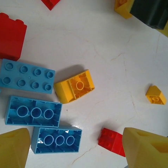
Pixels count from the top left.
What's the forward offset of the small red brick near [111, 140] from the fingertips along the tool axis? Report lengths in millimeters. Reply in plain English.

Measured along the approach axis, the fingertips are short of the small red brick near [111, 140] by 92 mm.

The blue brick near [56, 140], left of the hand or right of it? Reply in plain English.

Measured against the claw, the blue brick near [56, 140] lies left.

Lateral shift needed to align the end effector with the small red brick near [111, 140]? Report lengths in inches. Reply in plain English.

The sideways correction needed to align the end effector with the small red brick near [111, 140] is 2.3 in right.

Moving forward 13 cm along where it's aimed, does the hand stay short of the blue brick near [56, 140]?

No

